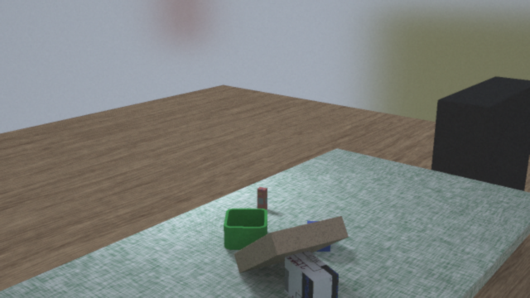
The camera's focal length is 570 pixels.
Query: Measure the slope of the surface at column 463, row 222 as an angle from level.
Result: about 0 deg
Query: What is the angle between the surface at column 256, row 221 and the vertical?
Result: about 0 deg
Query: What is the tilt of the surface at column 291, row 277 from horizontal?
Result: about 90 deg
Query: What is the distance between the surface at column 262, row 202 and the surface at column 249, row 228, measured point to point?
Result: about 19.3cm
